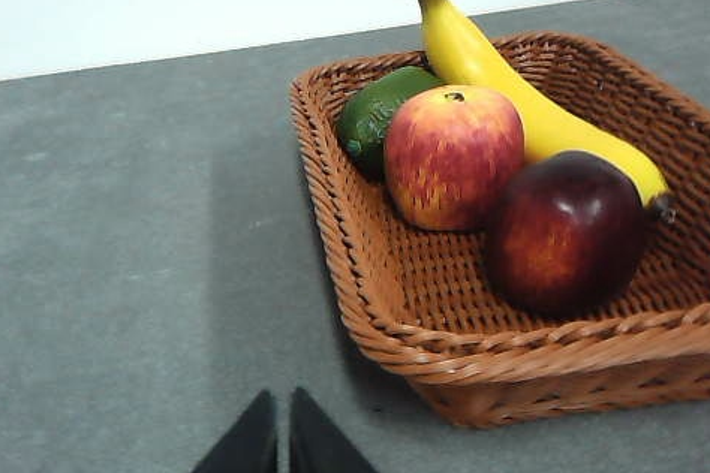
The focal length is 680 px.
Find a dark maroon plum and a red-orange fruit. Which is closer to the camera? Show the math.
Dark maroon plum: pixel (563, 232), depth ≈ 26.2 cm
Red-orange fruit: pixel (453, 154), depth ≈ 31.9 cm
Compare the depths: 26.2 < 31.9
Closer: dark maroon plum
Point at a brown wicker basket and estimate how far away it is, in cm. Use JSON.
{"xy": [513, 351], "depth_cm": 20.8}
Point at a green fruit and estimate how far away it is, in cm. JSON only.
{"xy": [378, 113], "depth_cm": 38.4}
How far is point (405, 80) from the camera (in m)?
0.400
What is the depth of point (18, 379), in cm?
31.0
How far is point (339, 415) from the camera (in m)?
0.272
